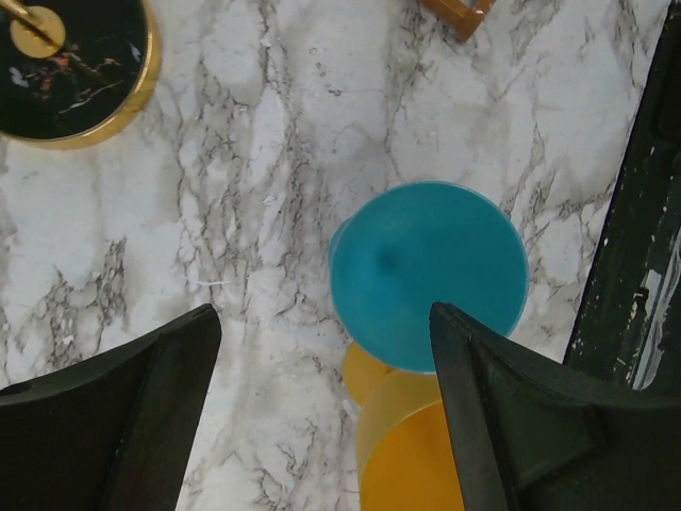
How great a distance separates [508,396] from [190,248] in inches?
11.51

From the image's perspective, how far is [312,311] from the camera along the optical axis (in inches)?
13.29

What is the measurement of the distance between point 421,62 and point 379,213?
219mm

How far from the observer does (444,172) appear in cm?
33.9

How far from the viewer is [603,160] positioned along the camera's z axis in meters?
0.348

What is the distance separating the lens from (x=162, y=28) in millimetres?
317

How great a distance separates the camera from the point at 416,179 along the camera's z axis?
338mm

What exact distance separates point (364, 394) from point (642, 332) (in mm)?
248

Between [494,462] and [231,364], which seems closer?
[494,462]

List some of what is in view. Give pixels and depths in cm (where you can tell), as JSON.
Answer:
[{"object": "orange glass", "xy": [425, 452]}, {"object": "black rail", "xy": [637, 246], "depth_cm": 35.5}, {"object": "blue glass", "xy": [429, 274]}]

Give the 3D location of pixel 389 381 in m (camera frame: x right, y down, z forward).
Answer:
(0.023, 0.060, 0.209)

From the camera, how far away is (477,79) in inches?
13.26

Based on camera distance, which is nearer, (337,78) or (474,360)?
(474,360)

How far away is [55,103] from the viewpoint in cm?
29.6

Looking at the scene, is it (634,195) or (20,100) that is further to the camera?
(634,195)

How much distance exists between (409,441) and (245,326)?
0.569 feet

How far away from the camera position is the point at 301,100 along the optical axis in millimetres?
328

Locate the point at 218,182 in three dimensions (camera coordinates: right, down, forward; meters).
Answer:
(-0.099, -0.062, 0.326)
